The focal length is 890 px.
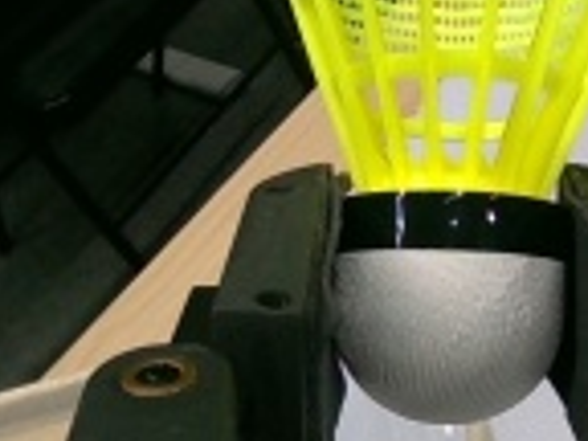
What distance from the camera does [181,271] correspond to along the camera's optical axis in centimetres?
51.0

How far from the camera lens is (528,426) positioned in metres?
0.36

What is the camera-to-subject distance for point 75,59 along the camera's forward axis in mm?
1141

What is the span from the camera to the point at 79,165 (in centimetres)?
167.5

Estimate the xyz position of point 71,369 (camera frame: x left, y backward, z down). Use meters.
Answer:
(0.117, -0.488, 0.080)

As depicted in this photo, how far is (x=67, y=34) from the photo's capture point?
3.808ft

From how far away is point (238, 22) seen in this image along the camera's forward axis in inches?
72.94

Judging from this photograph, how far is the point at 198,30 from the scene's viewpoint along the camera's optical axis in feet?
6.18

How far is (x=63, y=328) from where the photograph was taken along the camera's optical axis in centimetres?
142.2

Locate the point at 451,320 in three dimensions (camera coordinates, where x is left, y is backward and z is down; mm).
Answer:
(-15, -84, 10)

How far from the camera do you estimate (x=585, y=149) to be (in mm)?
448
